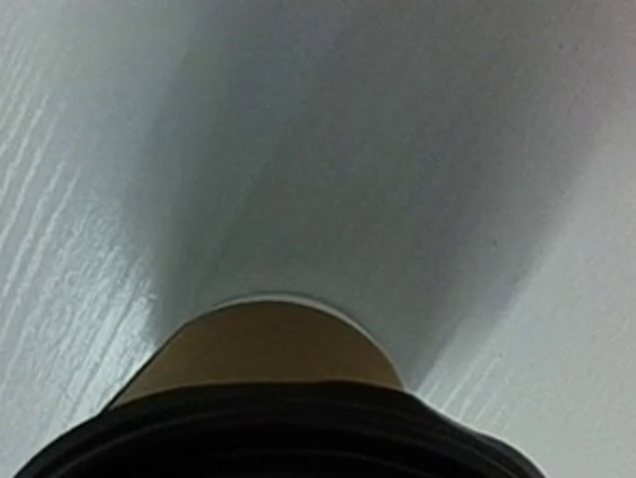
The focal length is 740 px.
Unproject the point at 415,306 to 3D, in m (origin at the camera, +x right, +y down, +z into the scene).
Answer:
(0.024, 0.017, 0.181)

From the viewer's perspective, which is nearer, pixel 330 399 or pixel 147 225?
pixel 330 399

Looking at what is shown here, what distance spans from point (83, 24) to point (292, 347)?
0.281ft

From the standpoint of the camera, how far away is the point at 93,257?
17.3 centimetres

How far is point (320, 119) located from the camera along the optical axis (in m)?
0.165

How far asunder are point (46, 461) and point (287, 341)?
0.081 meters

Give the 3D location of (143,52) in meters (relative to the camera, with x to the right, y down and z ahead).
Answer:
(-0.039, -0.042, 0.159)

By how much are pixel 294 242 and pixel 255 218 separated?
0.011m

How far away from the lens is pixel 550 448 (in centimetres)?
19.6

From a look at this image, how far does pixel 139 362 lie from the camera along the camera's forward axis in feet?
0.599

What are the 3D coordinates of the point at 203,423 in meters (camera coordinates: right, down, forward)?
(-0.013, 0.020, 0.080)

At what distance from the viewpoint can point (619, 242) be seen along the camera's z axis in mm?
177

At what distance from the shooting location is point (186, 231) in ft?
0.565

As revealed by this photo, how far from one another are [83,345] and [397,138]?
0.093 metres

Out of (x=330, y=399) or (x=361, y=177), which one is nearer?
(x=330, y=399)

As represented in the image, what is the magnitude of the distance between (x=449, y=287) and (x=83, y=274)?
0.294 feet

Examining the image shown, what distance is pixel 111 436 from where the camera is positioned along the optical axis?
81 mm

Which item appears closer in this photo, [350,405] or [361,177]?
[350,405]

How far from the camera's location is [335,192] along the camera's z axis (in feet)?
0.560

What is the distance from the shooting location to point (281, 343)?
159 mm

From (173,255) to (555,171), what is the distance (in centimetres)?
9.3
